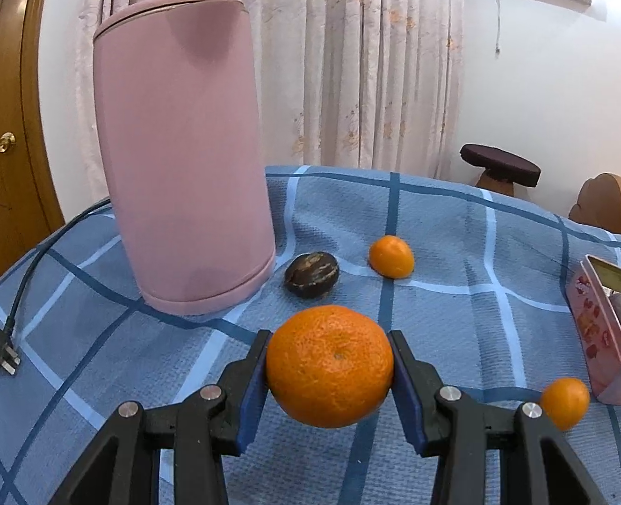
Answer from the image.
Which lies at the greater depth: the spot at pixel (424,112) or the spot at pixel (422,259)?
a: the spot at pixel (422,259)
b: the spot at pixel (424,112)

b

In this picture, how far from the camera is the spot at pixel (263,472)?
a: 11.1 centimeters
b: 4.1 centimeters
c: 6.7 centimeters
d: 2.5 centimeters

a

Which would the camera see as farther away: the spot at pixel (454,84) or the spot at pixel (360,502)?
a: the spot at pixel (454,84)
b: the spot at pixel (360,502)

a

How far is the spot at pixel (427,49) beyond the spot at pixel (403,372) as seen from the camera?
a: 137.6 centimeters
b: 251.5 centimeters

a

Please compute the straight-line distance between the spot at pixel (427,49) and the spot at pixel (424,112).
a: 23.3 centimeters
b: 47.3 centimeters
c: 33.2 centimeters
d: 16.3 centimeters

b

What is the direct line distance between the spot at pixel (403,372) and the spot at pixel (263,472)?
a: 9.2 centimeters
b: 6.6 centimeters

a

